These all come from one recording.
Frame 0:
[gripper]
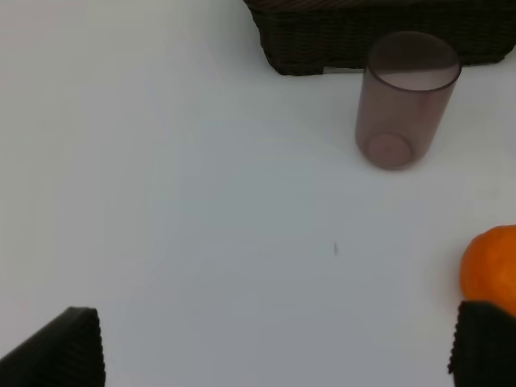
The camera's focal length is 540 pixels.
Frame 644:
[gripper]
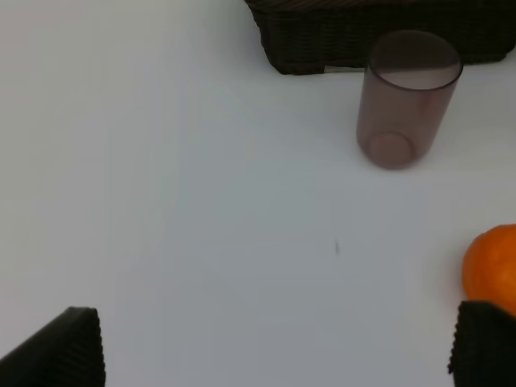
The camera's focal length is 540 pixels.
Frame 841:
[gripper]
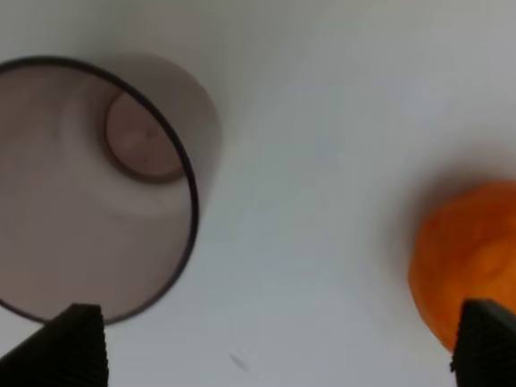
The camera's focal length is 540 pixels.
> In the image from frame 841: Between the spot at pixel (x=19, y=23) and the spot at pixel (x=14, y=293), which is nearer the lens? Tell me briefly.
The nearer one is the spot at pixel (x=14, y=293).
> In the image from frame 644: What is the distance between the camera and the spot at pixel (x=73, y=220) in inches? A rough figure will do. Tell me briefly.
Maybe 17 inches.
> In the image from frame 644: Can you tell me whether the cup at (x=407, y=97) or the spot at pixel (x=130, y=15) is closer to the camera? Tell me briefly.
Looks like the cup at (x=407, y=97).
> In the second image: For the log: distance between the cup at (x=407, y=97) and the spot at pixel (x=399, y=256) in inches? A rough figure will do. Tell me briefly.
5 inches
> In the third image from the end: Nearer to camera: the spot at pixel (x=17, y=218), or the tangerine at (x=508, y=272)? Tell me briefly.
Looks like the tangerine at (x=508, y=272).
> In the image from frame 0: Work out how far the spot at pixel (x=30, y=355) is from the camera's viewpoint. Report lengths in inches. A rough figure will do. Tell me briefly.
The spot at pixel (x=30, y=355) sits about 4 inches away.
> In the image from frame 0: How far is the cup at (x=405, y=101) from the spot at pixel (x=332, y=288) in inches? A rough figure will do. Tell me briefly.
Just about 6 inches.
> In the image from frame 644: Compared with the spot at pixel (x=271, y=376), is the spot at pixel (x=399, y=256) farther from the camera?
Yes.
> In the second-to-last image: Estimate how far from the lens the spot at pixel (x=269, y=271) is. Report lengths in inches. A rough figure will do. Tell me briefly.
About 16 inches from the camera.
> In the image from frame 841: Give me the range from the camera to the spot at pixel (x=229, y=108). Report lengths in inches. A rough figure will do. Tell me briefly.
Approximately 8 inches.
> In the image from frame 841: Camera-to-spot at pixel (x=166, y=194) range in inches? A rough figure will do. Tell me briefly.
The spot at pixel (x=166, y=194) sits about 9 inches away.
